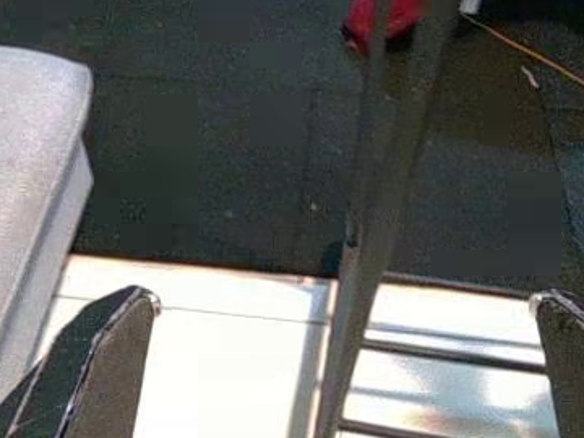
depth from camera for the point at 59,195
79.4 centimetres
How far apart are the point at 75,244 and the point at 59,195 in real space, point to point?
24.7 centimetres
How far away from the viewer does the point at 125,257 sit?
101.3 centimetres
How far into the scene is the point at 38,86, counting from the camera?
76.4 centimetres
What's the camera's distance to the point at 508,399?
84.6 centimetres
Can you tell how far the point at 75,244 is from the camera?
102.5 centimetres
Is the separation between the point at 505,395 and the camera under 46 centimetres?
nope
